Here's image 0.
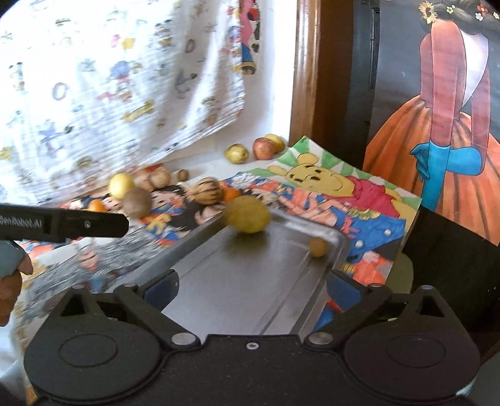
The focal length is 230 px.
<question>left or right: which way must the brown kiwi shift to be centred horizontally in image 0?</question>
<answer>Right.</answer>
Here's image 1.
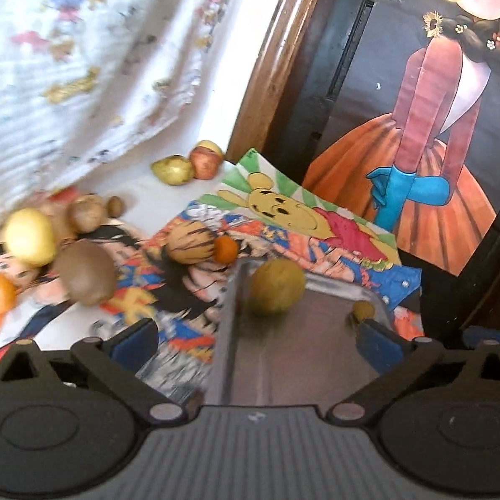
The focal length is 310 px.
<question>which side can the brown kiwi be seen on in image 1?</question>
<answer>Left.</answer>
